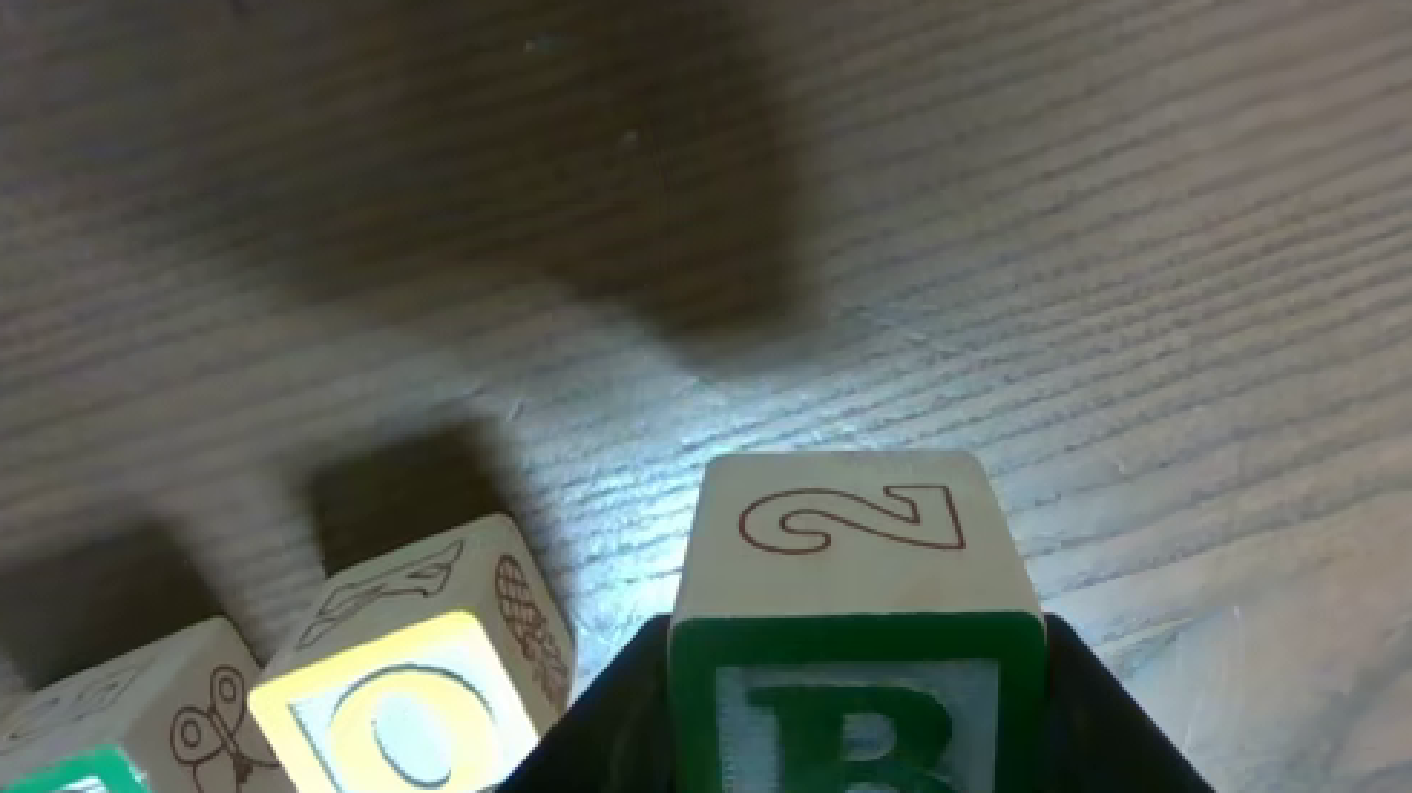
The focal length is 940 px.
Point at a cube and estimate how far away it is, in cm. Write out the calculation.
Position in the image: (861, 639)
Edge pixels: (671, 655), (1045, 655)
Span in pixels = 1045 - 671 = 374 px
Physical span ≈ 3.0 cm
Distance from the camera = focal length · physical span / span in pixels = 940 · 3.0 / 374 = 7.5 cm
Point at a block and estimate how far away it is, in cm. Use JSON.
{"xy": [412, 691], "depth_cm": 11.6}
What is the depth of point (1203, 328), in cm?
15.9
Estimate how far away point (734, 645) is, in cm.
7.3
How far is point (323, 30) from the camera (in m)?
0.125
